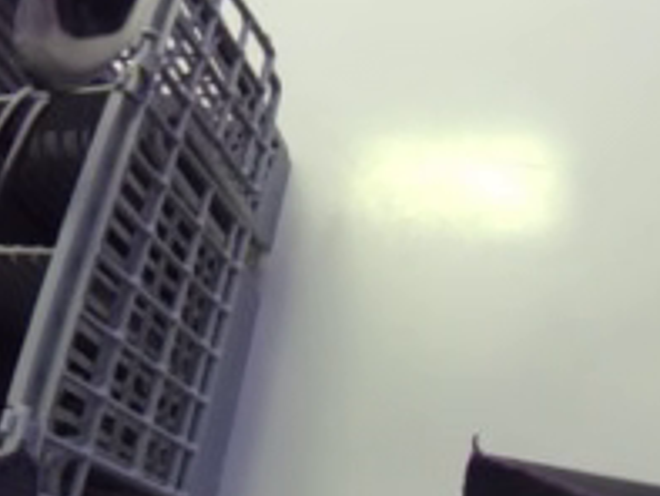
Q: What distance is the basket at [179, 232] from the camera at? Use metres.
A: Maybe 0.217 m.
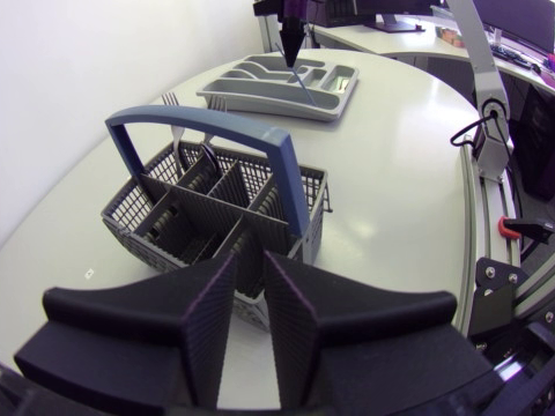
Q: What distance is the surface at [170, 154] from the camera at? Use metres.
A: Maybe 0.335 m.
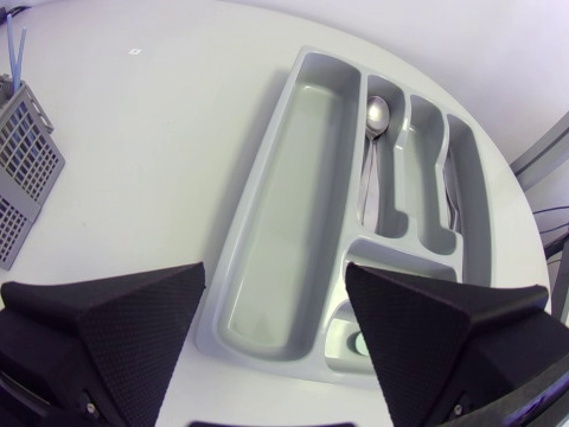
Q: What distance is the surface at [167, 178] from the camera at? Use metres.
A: Maybe 0.249 m.
